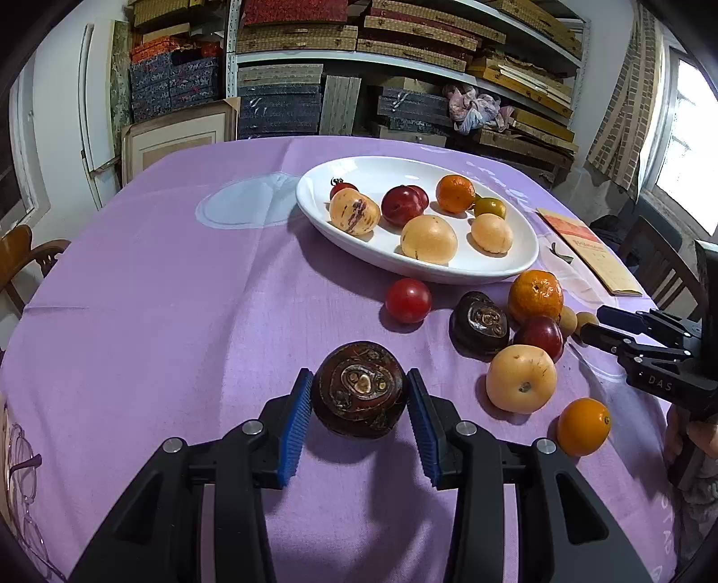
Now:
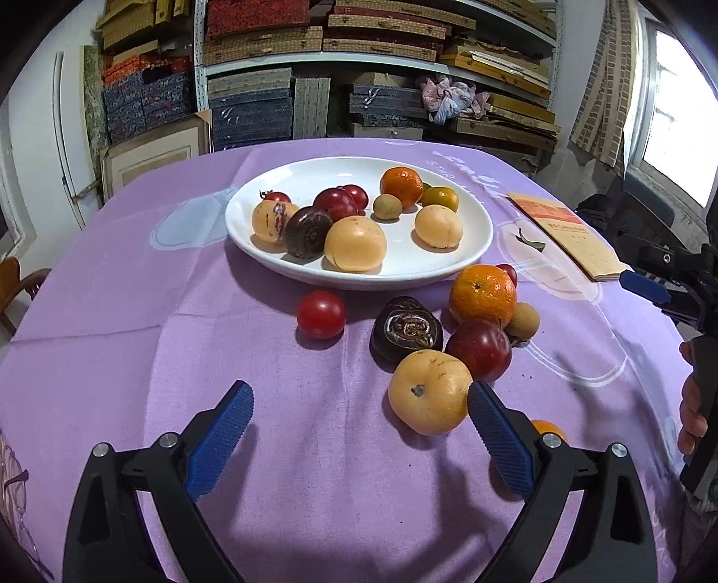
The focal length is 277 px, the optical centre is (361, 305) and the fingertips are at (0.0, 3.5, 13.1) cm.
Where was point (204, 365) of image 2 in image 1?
[287, 343]
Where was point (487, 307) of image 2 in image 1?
[544, 305]
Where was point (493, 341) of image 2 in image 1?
[556, 334]
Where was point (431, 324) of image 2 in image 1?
[501, 317]
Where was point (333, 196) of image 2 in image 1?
[404, 193]
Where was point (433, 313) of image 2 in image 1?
[498, 307]
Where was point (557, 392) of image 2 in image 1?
[589, 383]
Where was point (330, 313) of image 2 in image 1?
[419, 300]
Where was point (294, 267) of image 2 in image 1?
[386, 254]
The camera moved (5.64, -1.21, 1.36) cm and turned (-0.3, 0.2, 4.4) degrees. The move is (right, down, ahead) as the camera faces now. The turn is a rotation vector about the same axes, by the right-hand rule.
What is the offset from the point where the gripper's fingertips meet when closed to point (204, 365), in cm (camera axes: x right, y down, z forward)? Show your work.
In image 1: (287, 343)
Lens distortion: too large to triangulate
Estimated depth: about 15.5 cm
Right of the camera: about -10.1 cm
Down from the camera: about 3.8 cm
Offset = (right, down, depth) - fingertips = (-10.1, 3.8, 15.5) - (0.0, 3.5, 13.1) = (-10.1, 0.3, 2.4) cm
Between the fingers? no
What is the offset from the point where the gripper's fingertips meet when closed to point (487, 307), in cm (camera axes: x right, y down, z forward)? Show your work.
In image 1: (544, 305)
Lens distortion: too large to triangulate
Estimated depth: about 15.9 cm
Right of the camera: about 7.8 cm
Down from the camera: about 0.1 cm
Offset = (right, down, depth) - fingertips = (7.8, 0.1, 15.9) - (0.0, 3.5, 13.1) = (7.8, -3.4, 2.8) cm
Between the fingers? no
